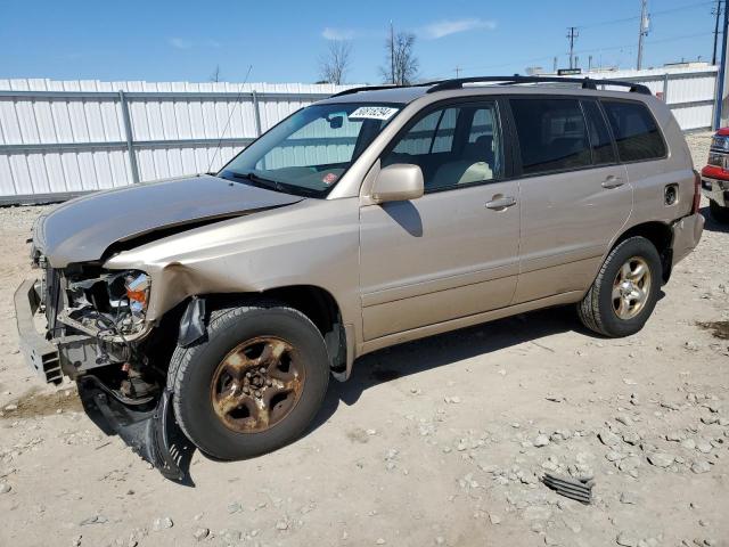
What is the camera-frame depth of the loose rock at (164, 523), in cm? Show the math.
Edges: (152, 526), (174, 522)
Actual span parallel to the image plane ≈ 10.5 cm
Span in the image = √((174 - 152)² + (526 - 522)²) = 22 px
Focal length ≈ 600 px
Depth = focal length × actual span / span in the image = 600 × 10.5 / 22 = 286.4 cm
